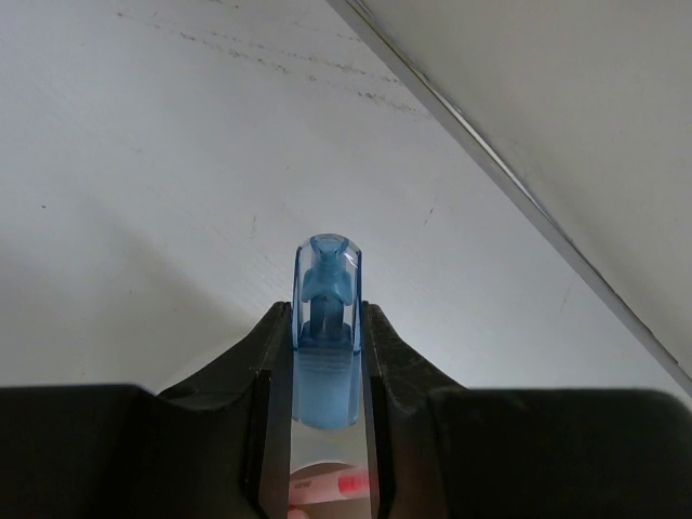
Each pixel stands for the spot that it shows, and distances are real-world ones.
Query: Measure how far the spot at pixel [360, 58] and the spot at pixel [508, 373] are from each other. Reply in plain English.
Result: roughly 0.266 m
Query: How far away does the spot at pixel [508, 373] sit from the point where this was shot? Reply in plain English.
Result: The camera is 0.330 m from the spot at pixel [508, 373].
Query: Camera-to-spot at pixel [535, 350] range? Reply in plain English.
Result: Maybe 0.343 m.
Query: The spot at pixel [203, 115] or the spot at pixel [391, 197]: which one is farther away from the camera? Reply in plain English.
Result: I'd go with the spot at pixel [391, 197].
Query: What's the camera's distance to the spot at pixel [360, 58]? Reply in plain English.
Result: About 0.313 m from the camera.
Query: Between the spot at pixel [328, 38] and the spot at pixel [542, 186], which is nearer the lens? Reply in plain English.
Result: The spot at pixel [328, 38] is nearer.
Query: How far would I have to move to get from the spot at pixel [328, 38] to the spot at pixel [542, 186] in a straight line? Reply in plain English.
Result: My estimate is 0.214 m.
